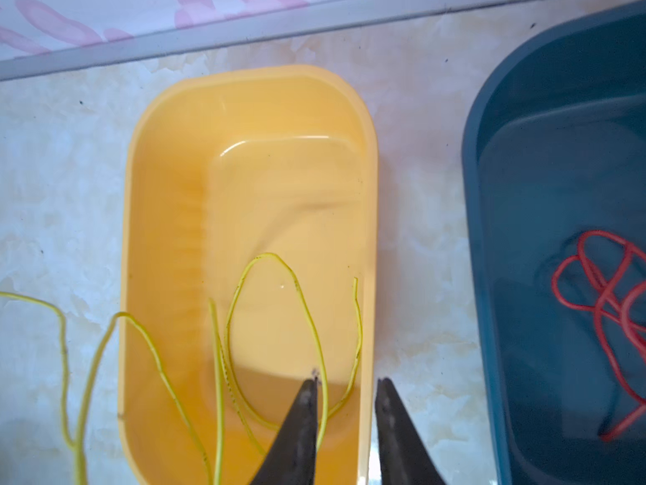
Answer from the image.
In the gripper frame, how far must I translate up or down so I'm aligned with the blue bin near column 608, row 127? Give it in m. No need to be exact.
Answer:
The TCP, moving up or down in gripper coordinates to center on the blue bin near column 608, row 127, needs to go 0.07 m up.
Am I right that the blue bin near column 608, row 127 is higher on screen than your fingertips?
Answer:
Yes.
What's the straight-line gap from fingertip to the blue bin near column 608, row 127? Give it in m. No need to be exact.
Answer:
That's about 0.20 m.
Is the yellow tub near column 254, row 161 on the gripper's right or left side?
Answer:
Left!
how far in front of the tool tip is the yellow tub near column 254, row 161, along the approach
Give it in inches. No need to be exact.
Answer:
7 in along the approach axis.
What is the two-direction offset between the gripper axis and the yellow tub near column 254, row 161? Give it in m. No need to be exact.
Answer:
Move the gripper 0.07 m to the left and 0.04 m up.
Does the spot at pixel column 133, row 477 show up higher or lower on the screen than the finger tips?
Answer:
The spot at pixel column 133, row 477 is lower in the picture.
